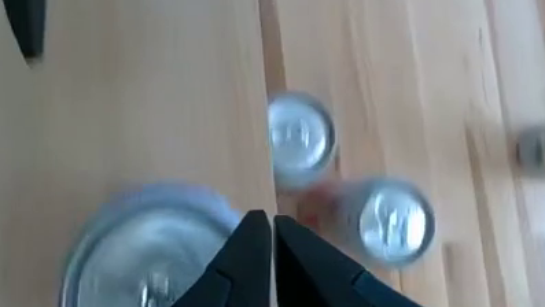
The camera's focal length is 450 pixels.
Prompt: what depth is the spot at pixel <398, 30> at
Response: 44.9 centimetres

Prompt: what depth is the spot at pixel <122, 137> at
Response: 23.7 centimetres

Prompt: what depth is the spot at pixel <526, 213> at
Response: 46.0 centimetres

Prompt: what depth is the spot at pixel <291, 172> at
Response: 28.4 centimetres

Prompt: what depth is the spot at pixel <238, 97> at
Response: 25.4 centimetres

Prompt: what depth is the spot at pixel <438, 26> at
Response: 46.0 centimetres

